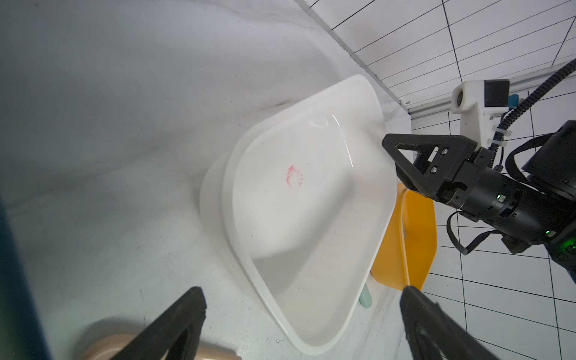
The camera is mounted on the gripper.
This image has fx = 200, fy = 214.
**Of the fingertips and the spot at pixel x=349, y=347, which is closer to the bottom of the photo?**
the spot at pixel x=349, y=347

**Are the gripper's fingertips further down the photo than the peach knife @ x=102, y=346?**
no

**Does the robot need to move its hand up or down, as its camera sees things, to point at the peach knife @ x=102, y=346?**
down

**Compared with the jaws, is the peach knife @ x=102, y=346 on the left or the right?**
left

